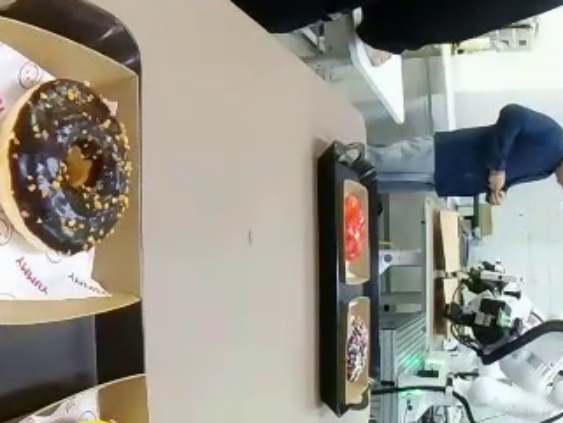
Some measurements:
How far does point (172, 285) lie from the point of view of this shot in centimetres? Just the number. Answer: 48.7
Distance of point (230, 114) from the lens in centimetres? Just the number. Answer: 60.7
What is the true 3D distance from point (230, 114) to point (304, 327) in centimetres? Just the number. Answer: 30.3
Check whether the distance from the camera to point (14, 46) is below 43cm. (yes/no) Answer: yes
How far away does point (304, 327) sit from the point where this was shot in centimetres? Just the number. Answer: 78.0
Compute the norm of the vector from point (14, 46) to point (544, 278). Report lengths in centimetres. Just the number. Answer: 469.5
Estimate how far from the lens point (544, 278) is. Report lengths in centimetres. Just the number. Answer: 446.1
